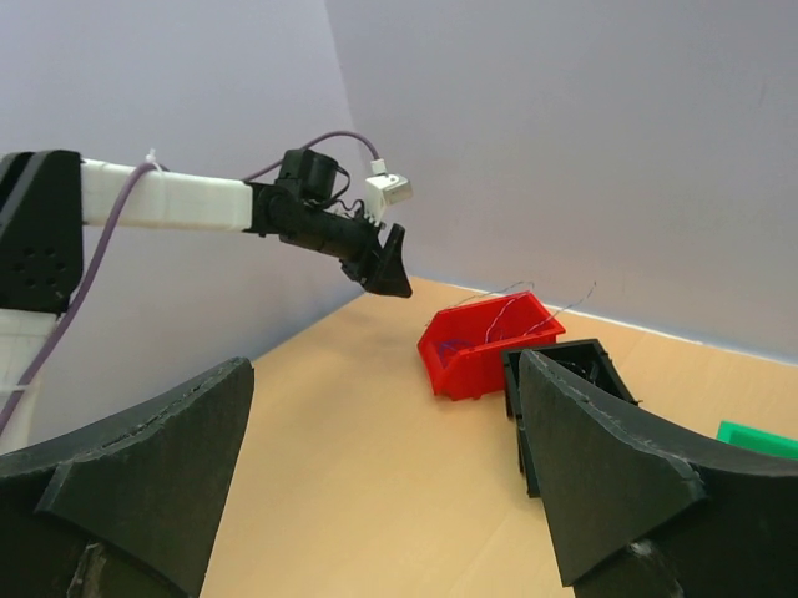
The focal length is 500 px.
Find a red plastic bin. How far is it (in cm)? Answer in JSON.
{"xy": [464, 364], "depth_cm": 61.8}
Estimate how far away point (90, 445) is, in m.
0.081
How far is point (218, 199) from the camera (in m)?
0.480
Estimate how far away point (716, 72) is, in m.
0.531
